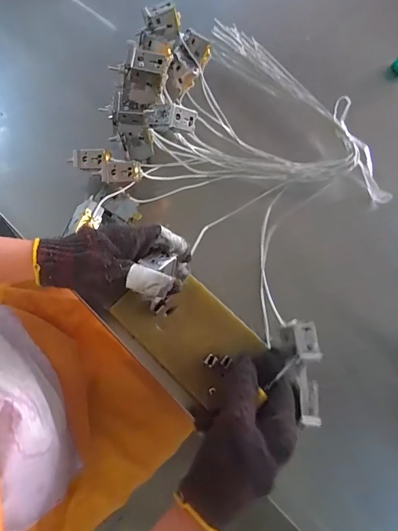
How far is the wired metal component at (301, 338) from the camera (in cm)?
37.5
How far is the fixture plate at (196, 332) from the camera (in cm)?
41.9
